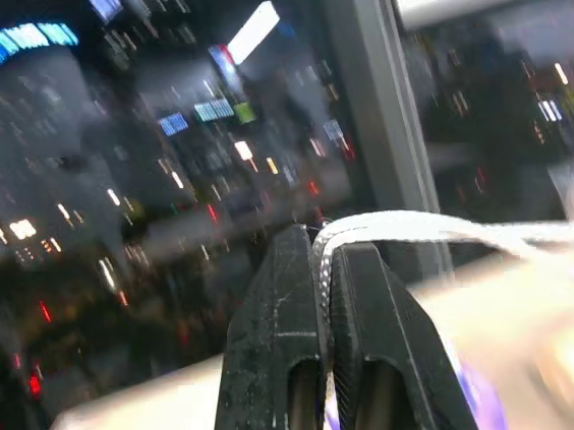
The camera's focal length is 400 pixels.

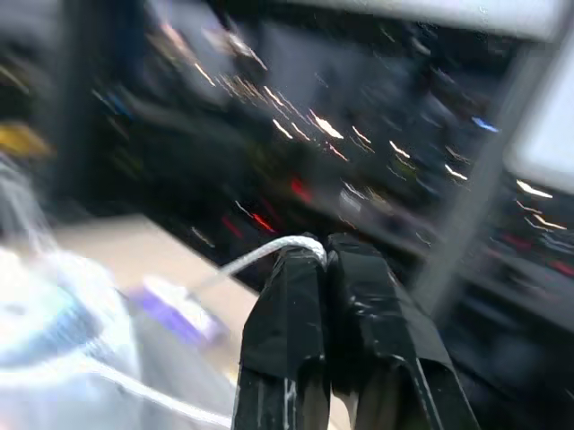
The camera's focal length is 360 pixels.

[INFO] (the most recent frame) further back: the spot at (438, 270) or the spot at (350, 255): spot at (438, 270)
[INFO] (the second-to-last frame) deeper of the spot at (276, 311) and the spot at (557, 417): spot at (557, 417)
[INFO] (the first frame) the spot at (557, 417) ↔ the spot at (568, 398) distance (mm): 20
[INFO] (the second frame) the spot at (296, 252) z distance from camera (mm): 81
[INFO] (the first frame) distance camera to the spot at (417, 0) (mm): 764
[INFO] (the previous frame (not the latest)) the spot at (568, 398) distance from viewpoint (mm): 313
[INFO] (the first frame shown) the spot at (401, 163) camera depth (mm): 914
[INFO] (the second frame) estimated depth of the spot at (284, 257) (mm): 79
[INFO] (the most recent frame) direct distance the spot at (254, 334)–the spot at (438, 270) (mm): 862
